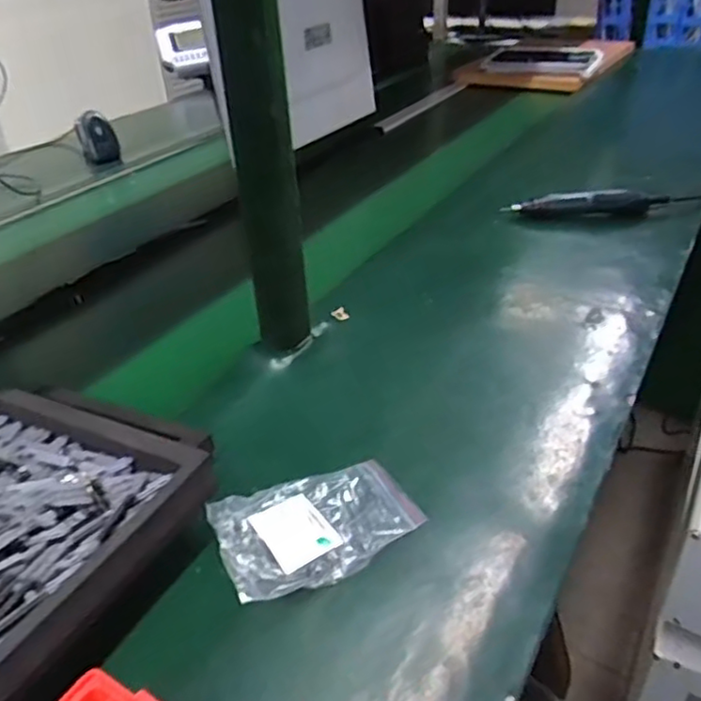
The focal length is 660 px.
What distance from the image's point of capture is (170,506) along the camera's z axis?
48.2 cm

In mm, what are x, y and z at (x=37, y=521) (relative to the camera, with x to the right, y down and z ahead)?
(-228, 125, 478)

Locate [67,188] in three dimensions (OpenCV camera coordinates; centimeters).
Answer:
(-63.1, -36.1, 146.3)

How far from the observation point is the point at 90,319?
97.3cm

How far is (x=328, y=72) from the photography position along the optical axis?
3.551ft

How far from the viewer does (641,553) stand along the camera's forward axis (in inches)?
53.92

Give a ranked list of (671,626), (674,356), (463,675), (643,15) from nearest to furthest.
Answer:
1. (463,675)
2. (671,626)
3. (674,356)
4. (643,15)

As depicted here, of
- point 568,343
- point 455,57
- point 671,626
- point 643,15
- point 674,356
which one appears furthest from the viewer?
point 455,57

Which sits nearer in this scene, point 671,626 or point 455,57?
point 671,626

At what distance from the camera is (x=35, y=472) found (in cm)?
52.6

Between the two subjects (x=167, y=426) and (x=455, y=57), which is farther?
(x=455, y=57)

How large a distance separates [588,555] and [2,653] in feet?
3.985

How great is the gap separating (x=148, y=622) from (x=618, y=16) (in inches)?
79.26

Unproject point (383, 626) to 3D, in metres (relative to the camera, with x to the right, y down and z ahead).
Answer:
(0.024, 0.195, 0.465)

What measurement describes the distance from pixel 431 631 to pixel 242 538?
6.09 inches

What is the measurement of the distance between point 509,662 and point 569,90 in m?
1.450

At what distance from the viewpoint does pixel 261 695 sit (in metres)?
0.423

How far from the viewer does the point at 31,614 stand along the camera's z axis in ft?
1.319

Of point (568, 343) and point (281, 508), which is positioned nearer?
point (281, 508)

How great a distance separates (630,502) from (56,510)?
1305mm

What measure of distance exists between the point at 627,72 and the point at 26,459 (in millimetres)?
2090

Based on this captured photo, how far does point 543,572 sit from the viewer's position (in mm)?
505

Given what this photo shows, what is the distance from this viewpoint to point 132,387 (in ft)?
2.369
